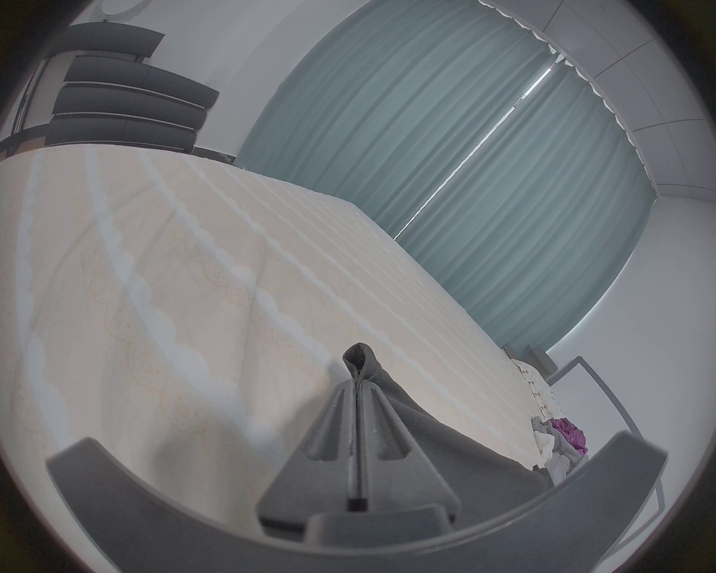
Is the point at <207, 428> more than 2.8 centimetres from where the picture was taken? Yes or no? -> Yes
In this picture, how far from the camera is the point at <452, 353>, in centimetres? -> 36.4 centimetres
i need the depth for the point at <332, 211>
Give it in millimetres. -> 584 millimetres
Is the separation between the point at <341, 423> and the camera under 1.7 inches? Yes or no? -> No
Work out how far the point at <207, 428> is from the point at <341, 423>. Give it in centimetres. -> 6.7 centimetres
